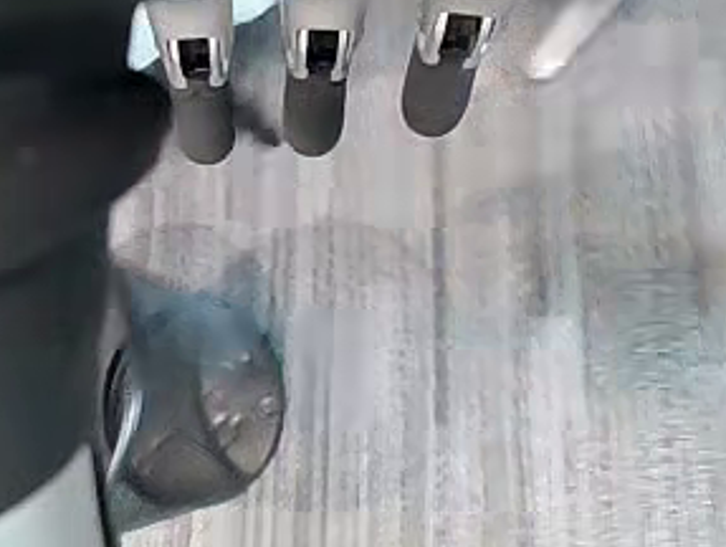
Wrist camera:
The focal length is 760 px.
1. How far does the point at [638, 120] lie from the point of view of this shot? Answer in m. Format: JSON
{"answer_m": 0.586}
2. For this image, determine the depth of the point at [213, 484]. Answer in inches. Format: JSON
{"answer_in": 23.1}
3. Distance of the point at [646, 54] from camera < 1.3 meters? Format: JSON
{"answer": true}
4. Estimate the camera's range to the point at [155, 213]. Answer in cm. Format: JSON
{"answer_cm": 71.9}
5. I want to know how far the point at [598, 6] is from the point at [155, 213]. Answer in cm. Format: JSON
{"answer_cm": 42.8}
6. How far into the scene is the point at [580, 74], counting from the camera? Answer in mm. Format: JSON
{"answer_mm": 601}
